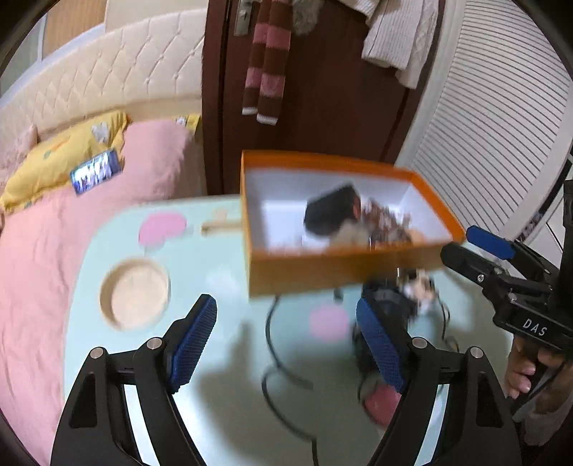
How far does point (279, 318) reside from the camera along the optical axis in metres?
0.174

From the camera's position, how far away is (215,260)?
8.00 inches

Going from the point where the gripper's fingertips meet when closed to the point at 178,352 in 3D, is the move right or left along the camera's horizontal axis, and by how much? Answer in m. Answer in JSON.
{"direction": "left", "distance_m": 0.038}

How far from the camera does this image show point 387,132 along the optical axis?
75.3 centimetres

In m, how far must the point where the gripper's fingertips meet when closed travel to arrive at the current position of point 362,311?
0.048

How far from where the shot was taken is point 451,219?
8.34 inches

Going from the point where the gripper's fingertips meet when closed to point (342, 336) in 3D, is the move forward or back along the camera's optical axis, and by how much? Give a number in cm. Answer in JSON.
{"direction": "forward", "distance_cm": 3.9}

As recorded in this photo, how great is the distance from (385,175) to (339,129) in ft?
1.946

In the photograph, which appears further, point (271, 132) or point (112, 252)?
point (271, 132)

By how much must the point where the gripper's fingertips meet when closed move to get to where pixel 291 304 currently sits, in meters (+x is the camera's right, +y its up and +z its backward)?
(0.006, -0.021, -0.053)

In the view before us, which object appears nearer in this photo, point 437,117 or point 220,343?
point 220,343

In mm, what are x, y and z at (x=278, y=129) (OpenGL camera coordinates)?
(-22, 403, -735)

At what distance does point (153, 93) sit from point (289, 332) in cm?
83.7

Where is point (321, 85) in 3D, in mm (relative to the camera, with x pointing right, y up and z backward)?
(125, 524, -608)

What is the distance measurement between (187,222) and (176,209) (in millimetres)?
30

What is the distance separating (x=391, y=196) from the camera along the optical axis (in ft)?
0.955

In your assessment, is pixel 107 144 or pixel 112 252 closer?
pixel 112 252

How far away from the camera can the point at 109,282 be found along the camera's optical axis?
166 millimetres

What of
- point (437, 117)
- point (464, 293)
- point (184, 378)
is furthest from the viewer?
point (437, 117)

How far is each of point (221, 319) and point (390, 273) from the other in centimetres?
15.9

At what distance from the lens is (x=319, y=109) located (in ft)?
2.225

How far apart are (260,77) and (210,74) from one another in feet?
0.598

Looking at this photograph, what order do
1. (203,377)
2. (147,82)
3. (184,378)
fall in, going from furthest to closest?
1. (147,82)
2. (203,377)
3. (184,378)

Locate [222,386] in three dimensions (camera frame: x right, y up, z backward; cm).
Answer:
(-4.5, -10.6, -12.9)

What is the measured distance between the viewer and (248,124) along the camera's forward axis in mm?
708

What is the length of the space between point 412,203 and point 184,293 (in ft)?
1.014

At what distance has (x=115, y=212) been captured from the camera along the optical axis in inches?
13.88
